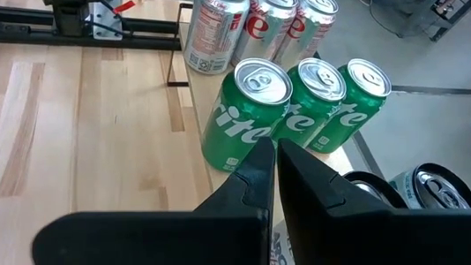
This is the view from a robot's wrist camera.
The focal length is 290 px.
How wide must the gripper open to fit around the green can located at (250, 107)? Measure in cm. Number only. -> 5.9
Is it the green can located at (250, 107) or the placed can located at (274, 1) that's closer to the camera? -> green can
